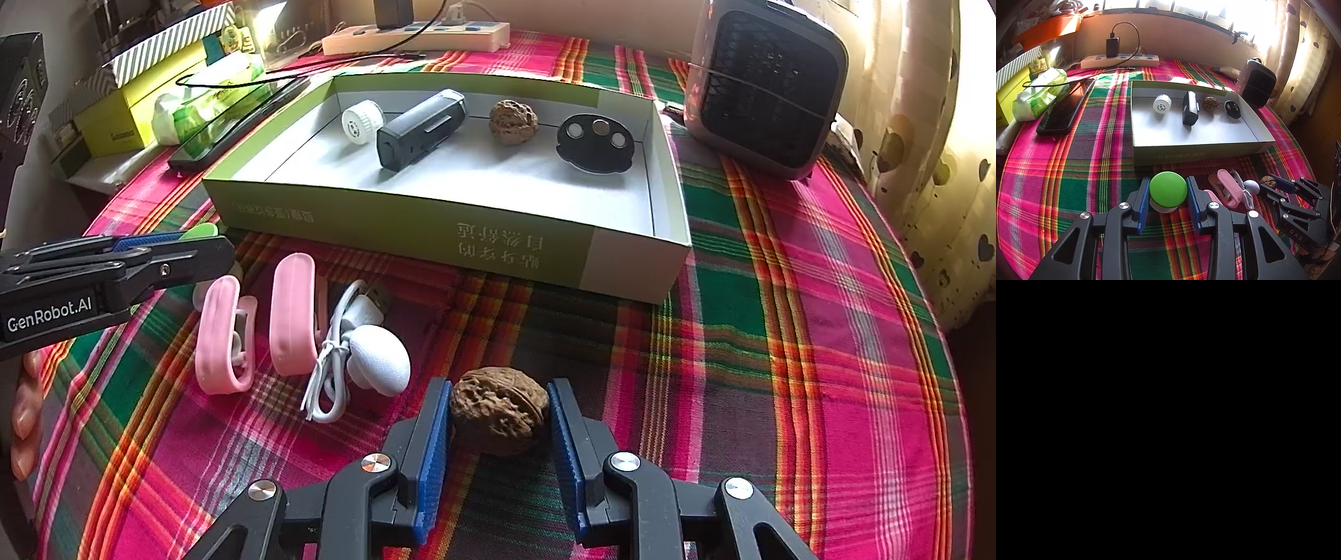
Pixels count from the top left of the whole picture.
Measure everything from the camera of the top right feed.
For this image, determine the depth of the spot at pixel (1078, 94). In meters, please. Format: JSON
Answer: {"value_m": 0.198}
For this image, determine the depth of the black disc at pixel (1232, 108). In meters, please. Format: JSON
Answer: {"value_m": 0.246}
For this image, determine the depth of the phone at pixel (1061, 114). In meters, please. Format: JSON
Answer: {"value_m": 0.160}
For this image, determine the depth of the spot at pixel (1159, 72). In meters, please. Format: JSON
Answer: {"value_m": 0.334}
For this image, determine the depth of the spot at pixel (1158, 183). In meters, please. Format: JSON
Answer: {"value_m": 0.110}
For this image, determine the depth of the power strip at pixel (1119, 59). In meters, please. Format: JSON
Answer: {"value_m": 0.316}
